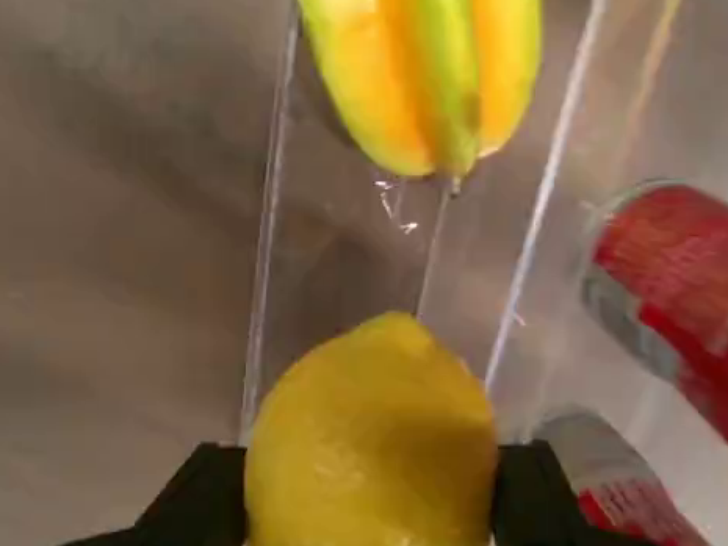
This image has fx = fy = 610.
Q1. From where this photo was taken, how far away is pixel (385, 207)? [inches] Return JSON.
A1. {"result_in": 9.9}

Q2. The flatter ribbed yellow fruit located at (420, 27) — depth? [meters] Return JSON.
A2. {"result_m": 0.164}

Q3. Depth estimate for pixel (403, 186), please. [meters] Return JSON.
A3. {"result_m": 0.249}

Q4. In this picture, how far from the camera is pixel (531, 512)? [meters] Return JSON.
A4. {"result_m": 0.108}

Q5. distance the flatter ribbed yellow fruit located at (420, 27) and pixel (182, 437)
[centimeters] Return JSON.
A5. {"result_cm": 20.7}

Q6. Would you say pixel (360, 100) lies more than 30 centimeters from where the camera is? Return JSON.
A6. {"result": false}

